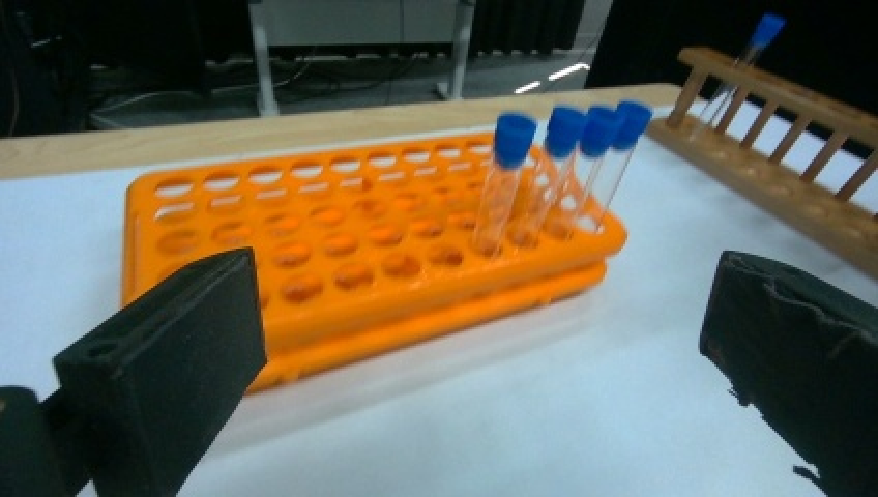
Would the wooden rack at (814,210) be in the half of this photo touching the neighbouring image if the neighbour went on the right?
yes

To look directly at the wooden rack at (814,210), should a person facing the camera head-on turn right or left?
left

